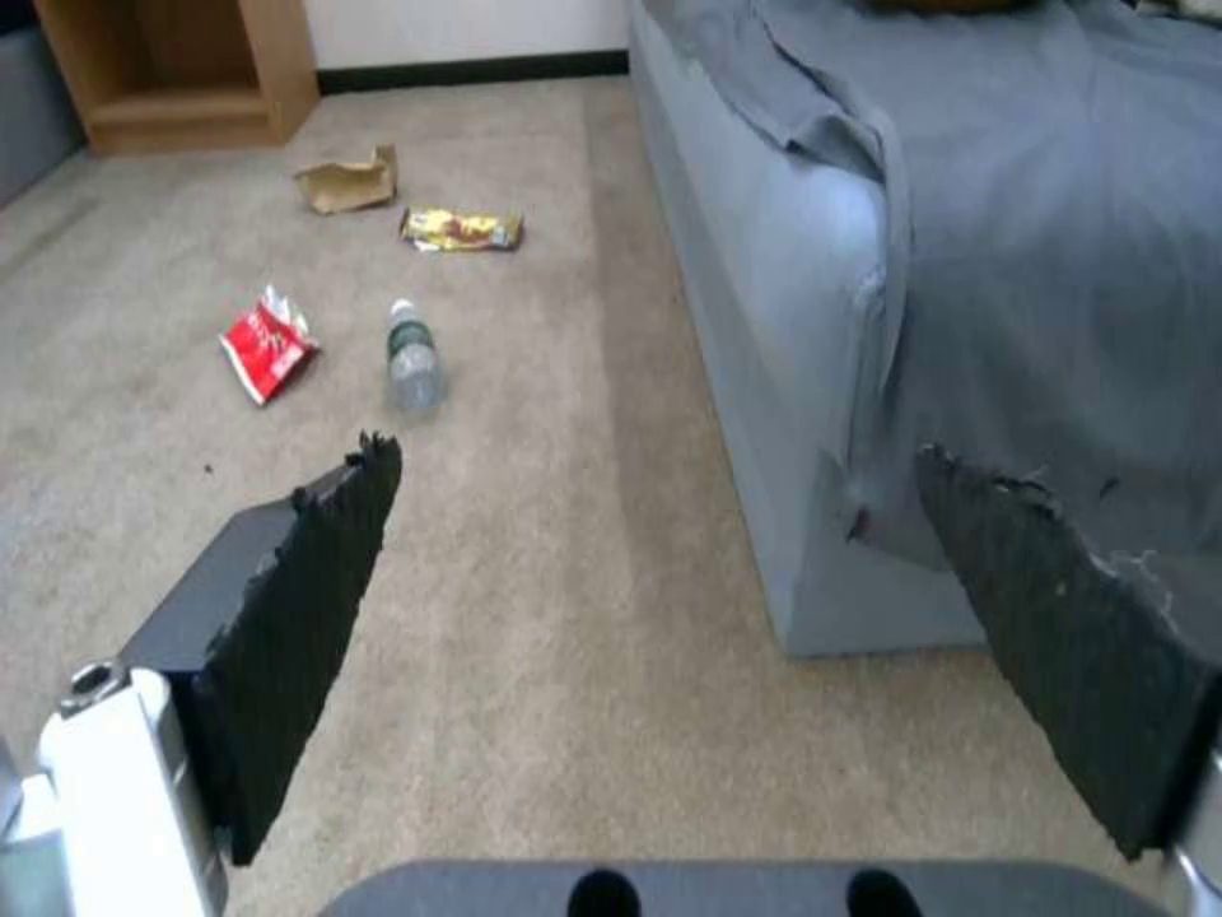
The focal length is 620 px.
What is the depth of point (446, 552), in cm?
60.0
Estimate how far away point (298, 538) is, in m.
0.084
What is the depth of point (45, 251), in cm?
104.8
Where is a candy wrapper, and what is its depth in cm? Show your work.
Position in the image: (434, 231)
Edges: (401, 229), (520, 233)
Size in the image = sqrt((520 - 401)^2 + (233 - 229)^2) = 119 px
Actual size: about 20.4 cm
Depth = focal length * actual size / size in the image = 620 * 20.4 / 119 = 106.3 cm
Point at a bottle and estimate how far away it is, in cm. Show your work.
Position in the image: (414, 364)
Edges: (388, 359), (436, 353)
Size in the image = sqrt((436 - 388)^2 + (359 - 353)^2) = 48 px
Actual size: about 5.3 cm
Depth = focal length * actual size / size in the image = 620 * 5.3 / 48 = 68.5 cm
